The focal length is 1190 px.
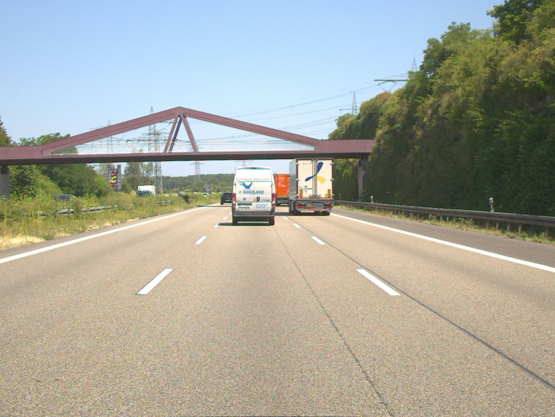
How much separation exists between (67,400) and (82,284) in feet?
35.4

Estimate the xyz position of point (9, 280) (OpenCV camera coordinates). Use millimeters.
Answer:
(-4523, 1202, 20014)

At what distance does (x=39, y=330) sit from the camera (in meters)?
12.9

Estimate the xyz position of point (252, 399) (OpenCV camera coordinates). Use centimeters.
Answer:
(-18, 139, 873)

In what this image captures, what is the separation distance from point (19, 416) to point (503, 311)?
8.84 metres

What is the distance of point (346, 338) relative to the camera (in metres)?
12.5

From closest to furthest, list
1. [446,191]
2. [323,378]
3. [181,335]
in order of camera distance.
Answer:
[323,378] → [181,335] → [446,191]

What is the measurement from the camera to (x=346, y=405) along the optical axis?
8.54m

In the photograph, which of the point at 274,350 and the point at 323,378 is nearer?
the point at 323,378

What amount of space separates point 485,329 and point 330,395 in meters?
4.80

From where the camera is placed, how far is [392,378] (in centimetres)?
975

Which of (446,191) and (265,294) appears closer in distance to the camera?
(265,294)

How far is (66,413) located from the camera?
808cm

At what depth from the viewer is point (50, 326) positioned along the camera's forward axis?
13355 mm

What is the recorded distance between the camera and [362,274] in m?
22.1

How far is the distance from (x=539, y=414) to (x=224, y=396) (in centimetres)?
231

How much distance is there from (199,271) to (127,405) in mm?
14153

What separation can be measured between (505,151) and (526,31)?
12.2 metres

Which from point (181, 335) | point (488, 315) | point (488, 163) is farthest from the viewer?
point (488, 163)

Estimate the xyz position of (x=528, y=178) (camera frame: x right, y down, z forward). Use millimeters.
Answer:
(11472, -1351, 54420)

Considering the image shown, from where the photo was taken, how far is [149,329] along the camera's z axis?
13007mm

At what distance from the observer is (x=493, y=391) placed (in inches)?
366

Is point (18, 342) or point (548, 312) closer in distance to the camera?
point (18, 342)
